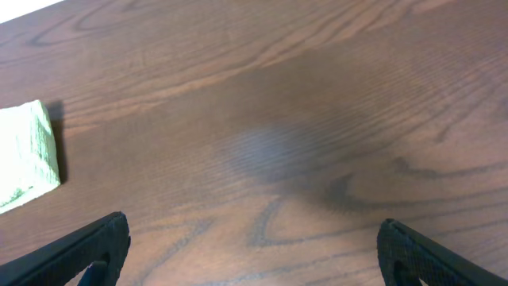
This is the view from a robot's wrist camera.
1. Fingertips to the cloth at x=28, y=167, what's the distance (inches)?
14.0 inches
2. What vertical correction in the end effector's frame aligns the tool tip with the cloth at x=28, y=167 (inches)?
down: 3.5 inches
